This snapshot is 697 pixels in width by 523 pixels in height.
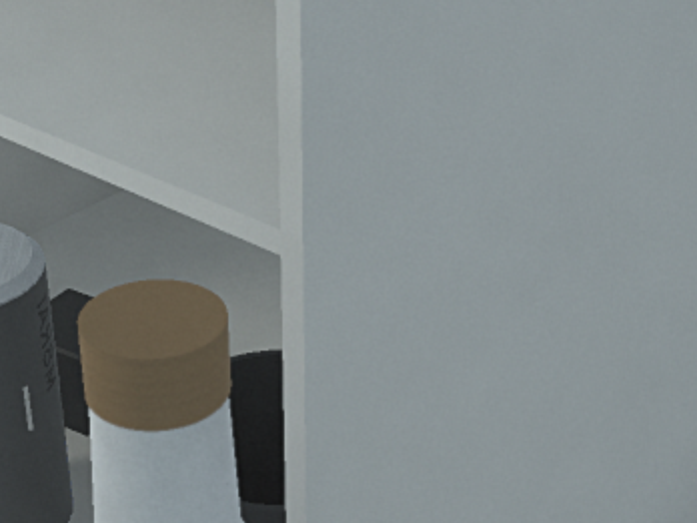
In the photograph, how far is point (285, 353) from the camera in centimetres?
33.7

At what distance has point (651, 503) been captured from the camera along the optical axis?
539mm

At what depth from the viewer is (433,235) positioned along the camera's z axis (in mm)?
360

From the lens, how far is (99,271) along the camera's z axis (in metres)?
0.749

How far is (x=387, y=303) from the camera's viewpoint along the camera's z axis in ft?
1.160
